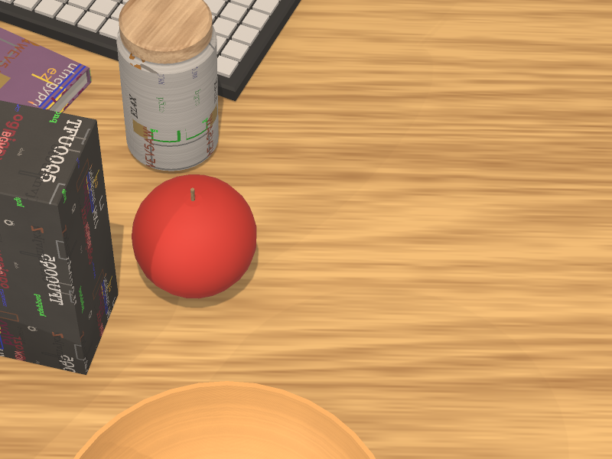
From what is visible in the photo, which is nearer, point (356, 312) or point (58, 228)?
point (58, 228)

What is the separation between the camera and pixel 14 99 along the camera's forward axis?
98.4cm

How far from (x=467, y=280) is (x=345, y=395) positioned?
127mm

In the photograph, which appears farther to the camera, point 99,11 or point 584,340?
point 99,11

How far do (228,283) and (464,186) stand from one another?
0.673ft

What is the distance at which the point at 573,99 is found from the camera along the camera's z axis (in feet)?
3.377

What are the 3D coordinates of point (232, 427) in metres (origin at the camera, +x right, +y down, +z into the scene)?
(-0.045, 0.120, 0.812)

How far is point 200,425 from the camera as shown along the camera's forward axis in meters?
0.810

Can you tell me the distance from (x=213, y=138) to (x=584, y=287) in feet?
0.927

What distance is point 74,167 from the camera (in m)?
0.741

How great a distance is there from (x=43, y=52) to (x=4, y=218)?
0.990ft

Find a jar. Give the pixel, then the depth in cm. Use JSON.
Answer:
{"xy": [168, 82], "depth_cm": 89.0}

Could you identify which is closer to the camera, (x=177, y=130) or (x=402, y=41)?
(x=177, y=130)

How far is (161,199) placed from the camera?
85.9 centimetres

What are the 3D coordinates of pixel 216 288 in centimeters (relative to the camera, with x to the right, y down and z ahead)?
(-5.8, 3.8, 86.6)

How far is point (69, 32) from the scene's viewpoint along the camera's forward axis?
1034 millimetres

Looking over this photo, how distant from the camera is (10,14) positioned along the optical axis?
41.17 inches

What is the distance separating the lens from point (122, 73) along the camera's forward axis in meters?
0.908
